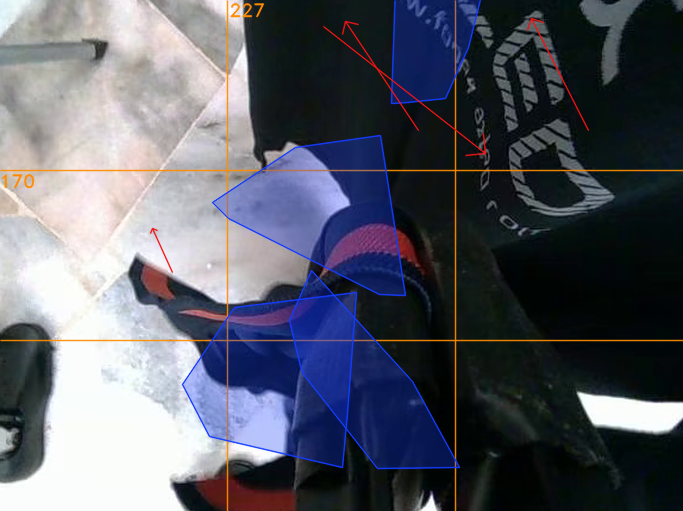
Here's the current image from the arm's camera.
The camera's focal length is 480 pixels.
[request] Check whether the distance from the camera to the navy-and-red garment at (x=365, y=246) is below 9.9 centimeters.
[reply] Yes.
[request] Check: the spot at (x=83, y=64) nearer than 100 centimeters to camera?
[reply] Yes.
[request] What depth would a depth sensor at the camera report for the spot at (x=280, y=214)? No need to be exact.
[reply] About 69 centimeters.
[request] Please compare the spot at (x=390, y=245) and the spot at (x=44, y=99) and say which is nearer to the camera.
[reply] That would be the spot at (x=390, y=245).
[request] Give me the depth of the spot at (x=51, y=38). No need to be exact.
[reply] Depth: 70 centimeters.
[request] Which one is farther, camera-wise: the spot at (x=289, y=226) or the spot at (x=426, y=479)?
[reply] the spot at (x=289, y=226)
